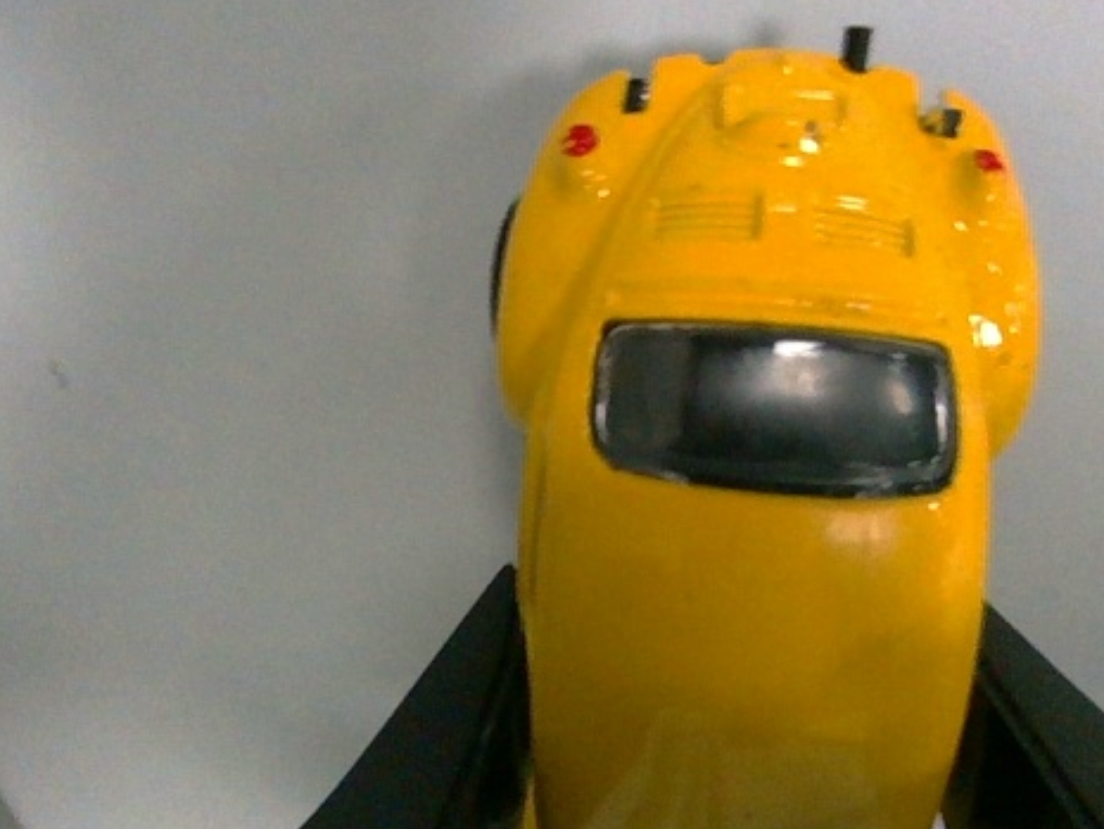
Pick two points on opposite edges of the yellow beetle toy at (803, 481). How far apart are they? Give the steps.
Physical size ≈ 3.5 cm
Endpoints: (523, 481), (991, 481)
Size in the image = 991 - 523 = 468 px
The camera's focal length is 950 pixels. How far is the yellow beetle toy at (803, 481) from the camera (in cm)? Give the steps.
Depth = focal length · physical size / size in the image = 950 · 3.5 / 468 = 7.1 cm
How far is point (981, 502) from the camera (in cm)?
7.1
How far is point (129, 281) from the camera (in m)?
0.123
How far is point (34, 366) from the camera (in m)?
0.132
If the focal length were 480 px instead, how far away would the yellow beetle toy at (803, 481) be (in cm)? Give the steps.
Depth = focal length · physical size / size in the image = 480 · 3.5 / 468 = 3.6 cm
